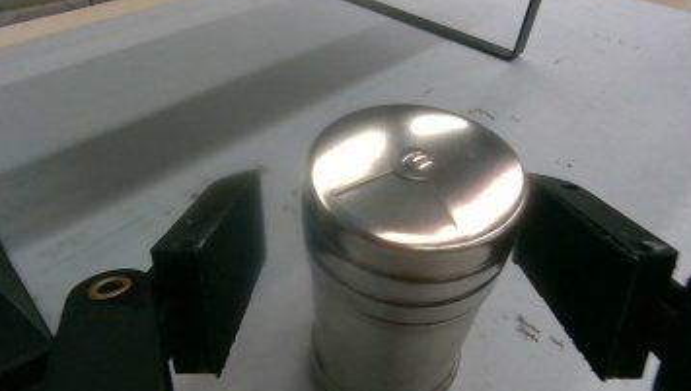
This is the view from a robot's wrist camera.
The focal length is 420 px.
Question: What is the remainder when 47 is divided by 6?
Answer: The remainder is 5.

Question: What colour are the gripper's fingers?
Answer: Black

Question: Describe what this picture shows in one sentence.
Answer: A shiny metal cylinder with a rounded lid stands on a pale, marked surface between two dark gripper fingers.

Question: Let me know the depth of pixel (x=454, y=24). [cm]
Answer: 31.9 centimeters

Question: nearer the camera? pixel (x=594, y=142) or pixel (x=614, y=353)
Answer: pixel (x=614, y=353)

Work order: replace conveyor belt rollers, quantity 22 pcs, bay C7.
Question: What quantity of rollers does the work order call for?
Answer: 22 pcs

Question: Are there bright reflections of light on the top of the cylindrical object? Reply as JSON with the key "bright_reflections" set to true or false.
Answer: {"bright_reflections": true}

